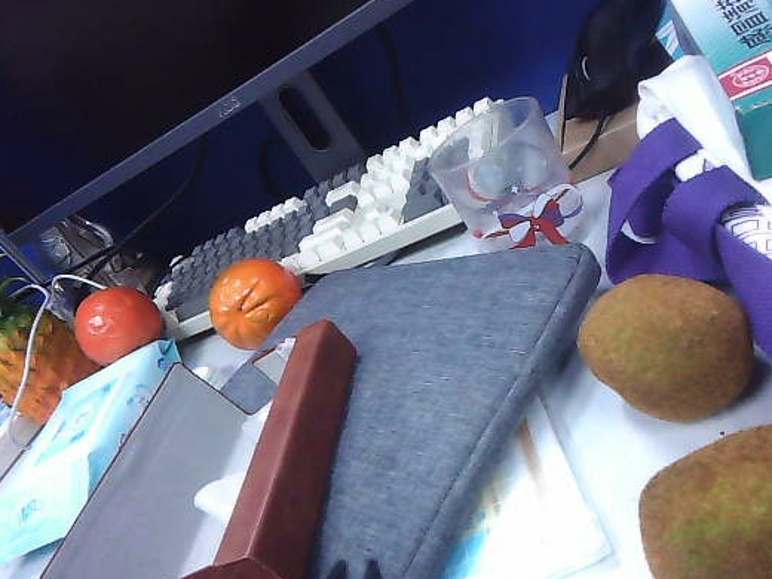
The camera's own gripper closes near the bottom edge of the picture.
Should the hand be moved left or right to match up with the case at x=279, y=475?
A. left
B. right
A. left
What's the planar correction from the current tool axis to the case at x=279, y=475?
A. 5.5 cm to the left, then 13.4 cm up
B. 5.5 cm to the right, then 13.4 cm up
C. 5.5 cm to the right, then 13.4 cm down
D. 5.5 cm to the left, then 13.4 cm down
D. 5.5 cm to the left, then 13.4 cm down
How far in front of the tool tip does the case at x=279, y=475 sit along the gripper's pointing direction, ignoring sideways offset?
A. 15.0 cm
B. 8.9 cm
A. 15.0 cm
